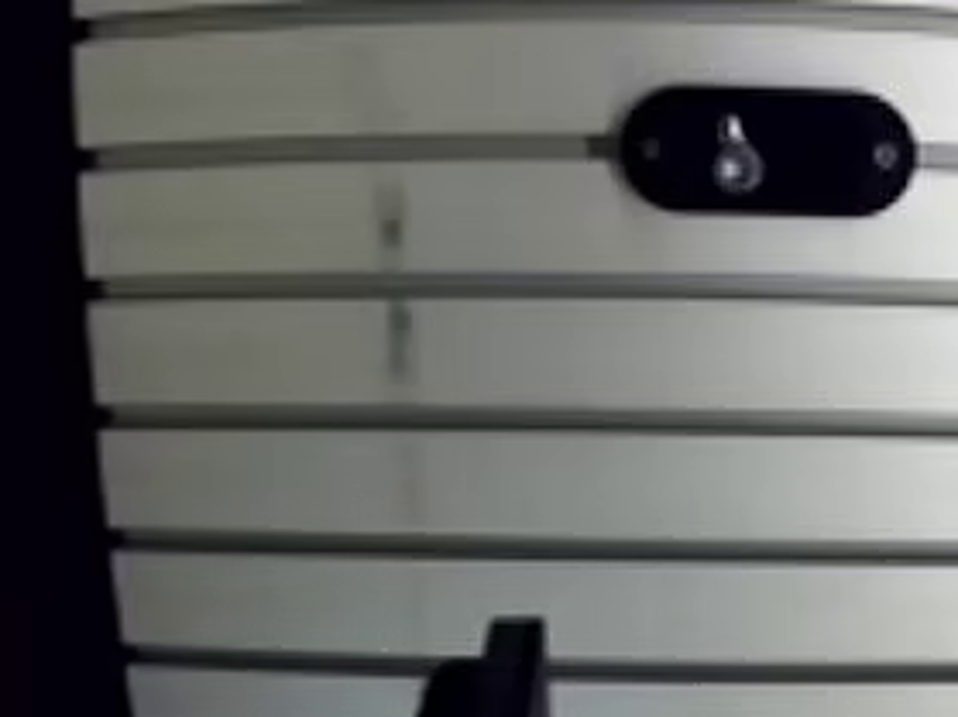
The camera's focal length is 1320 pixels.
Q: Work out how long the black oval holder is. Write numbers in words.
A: four inches
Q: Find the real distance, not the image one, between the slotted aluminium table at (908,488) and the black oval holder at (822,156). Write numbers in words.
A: five inches
